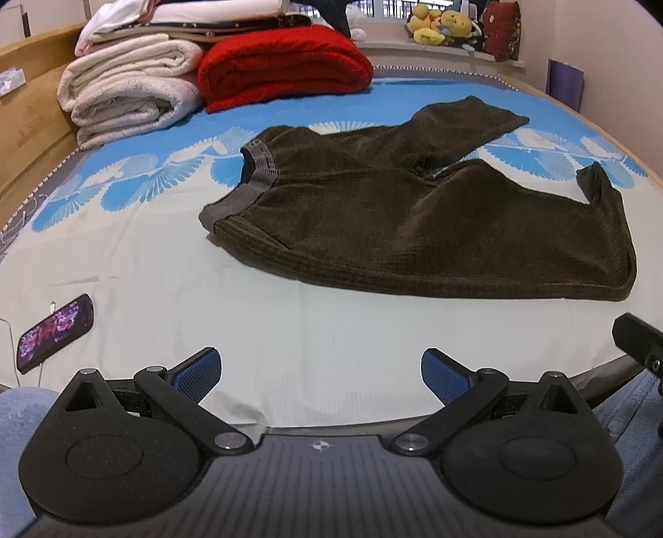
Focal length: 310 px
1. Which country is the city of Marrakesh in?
Morocco
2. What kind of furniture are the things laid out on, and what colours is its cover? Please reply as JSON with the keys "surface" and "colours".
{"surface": "bed", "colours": ["white", "blue"]}
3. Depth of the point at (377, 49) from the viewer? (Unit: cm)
about 116.7 centimetres
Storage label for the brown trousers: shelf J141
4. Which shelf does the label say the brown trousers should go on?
The label says the brown trousers should go on shelf J141.
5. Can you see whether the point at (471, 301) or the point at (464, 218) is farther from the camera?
the point at (464, 218)
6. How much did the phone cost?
Can't tell from the photo.
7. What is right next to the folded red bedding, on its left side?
A folded cream-coloured fluffy blanket is just to the left of the red bedding.
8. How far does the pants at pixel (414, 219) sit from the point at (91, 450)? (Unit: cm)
about 39.7 centimetres
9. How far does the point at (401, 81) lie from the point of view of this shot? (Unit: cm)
about 99.5 centimetres
